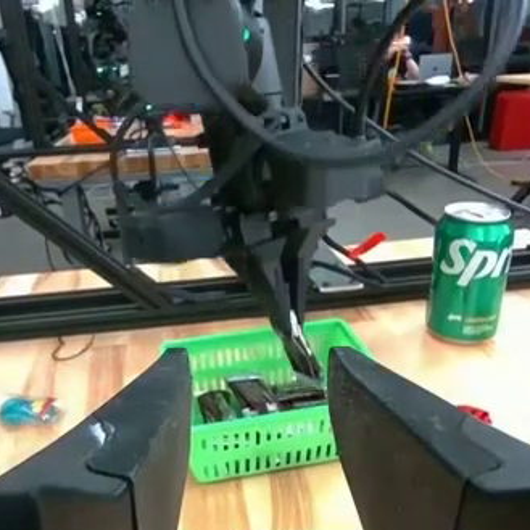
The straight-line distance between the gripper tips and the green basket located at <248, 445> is 0.24 m.
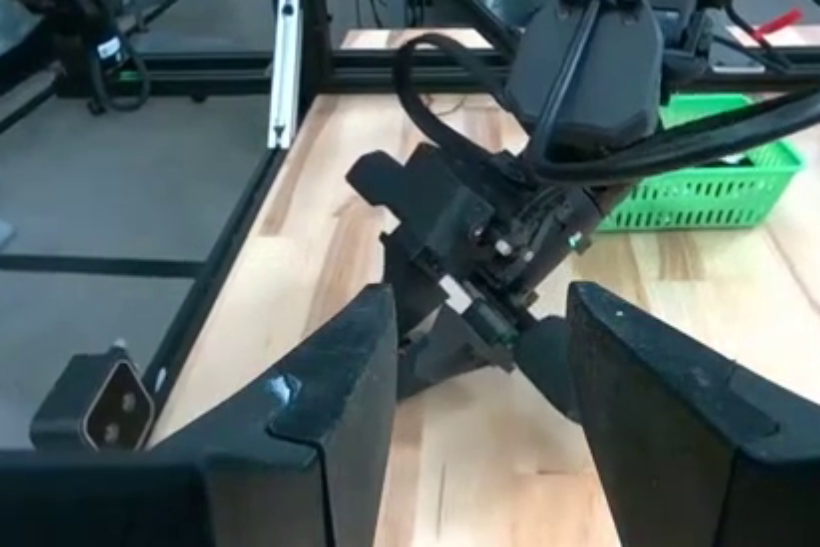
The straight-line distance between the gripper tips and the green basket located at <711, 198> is 0.37 m.
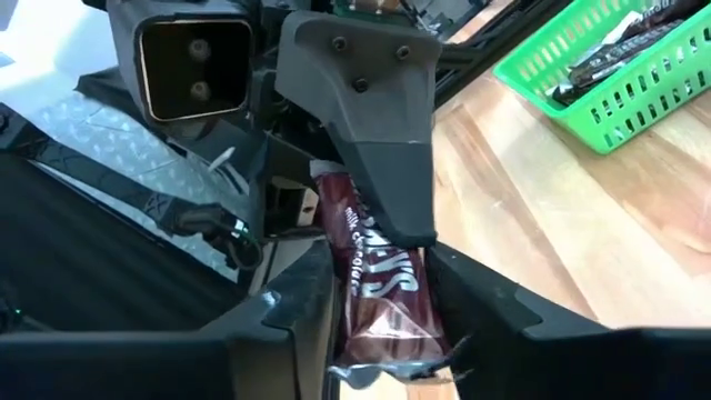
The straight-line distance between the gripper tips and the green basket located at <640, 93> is 0.20 m.
